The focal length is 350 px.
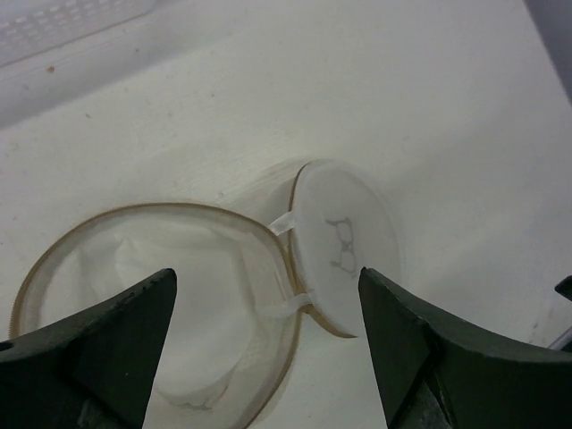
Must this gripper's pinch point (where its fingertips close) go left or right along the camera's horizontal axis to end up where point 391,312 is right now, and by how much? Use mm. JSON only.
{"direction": "right", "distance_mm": 40}

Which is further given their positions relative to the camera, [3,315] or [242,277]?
[3,315]

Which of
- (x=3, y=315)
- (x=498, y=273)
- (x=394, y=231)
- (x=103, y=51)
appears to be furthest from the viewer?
(x=498, y=273)

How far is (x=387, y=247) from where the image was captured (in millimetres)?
359

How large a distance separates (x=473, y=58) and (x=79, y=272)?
0.45 metres

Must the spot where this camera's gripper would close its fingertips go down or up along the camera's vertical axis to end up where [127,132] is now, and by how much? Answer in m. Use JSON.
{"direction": "up", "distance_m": 0.098}

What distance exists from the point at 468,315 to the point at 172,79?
388 mm

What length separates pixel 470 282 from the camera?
0.38 m

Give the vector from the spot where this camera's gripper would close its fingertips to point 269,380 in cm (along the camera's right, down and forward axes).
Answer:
(-0.7, 8.3, 8.1)

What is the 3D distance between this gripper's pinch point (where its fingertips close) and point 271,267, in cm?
9.4

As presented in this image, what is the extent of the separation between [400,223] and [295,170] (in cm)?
12.6

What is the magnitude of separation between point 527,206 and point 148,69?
1.447ft

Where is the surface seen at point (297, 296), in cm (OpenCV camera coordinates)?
(0.4, 5.5, 24.5)

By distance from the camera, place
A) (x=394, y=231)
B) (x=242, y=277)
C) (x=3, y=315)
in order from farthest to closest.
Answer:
(x=394, y=231), (x=3, y=315), (x=242, y=277)

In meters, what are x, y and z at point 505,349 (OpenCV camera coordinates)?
(0.042, 0.026, 0.068)

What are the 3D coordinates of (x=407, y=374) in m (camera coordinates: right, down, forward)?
(0.032, 0.044, 0.096)

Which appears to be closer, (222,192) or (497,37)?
(222,192)

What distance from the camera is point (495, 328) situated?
0.39 m

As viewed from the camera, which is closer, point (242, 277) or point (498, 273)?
point (242, 277)

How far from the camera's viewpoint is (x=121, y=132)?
0.30 m

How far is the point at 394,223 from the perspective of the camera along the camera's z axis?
1.193 feet

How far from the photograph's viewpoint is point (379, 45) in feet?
1.23

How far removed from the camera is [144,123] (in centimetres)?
30.3

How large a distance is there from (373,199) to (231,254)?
18.1cm

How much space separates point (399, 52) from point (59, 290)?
0.38 metres

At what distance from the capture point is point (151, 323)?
119 millimetres

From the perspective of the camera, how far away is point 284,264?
9.64 inches
